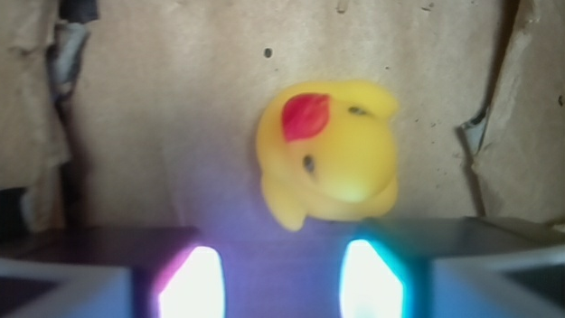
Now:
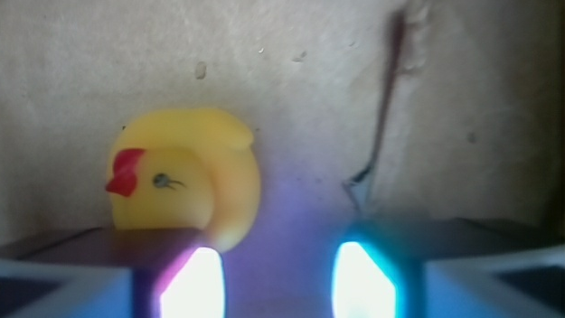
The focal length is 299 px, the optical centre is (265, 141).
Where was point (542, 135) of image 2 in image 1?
out of view
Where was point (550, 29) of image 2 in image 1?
out of view
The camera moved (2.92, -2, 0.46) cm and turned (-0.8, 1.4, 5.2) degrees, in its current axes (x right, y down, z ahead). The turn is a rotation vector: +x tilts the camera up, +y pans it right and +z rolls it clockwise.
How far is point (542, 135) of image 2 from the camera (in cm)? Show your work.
Match in image 1: out of view, so can't triangulate
Depth by eye ≈ 8.0 cm
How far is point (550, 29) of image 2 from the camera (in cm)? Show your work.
Match in image 1: out of view, so can't triangulate
Depth by eye ≈ 7.6 cm
